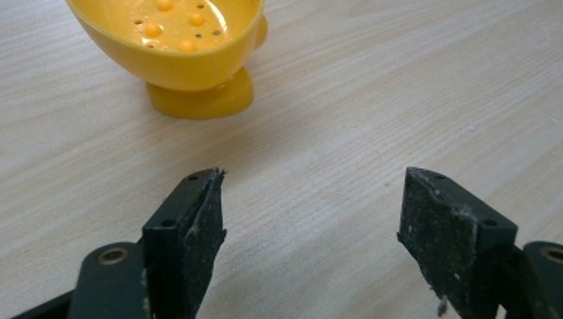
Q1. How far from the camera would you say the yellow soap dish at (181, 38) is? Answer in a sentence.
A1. In camera coordinates, the yellow soap dish at (181, 38) has a depth of 15.4 centimeters.

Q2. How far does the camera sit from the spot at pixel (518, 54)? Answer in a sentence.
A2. Seen from the camera, the spot at pixel (518, 54) lies at a depth of 20.0 centimeters.

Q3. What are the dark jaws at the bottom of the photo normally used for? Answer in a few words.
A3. Gripping and holding objects

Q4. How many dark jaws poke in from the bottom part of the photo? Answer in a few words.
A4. Two jaws

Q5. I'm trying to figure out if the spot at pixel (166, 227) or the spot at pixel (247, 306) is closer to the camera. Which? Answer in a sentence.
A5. For the spot at pixel (166, 227) versus the spot at pixel (247, 306), closer to the camera is the spot at pixel (166, 227).

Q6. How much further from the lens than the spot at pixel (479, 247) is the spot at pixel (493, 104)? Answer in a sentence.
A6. Depth-wise, the spot at pixel (493, 104) exceeds the spot at pixel (479, 247) by 11.0 centimeters.

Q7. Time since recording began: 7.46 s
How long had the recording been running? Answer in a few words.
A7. 7.46 s

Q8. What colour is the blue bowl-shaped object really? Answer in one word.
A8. Yellow

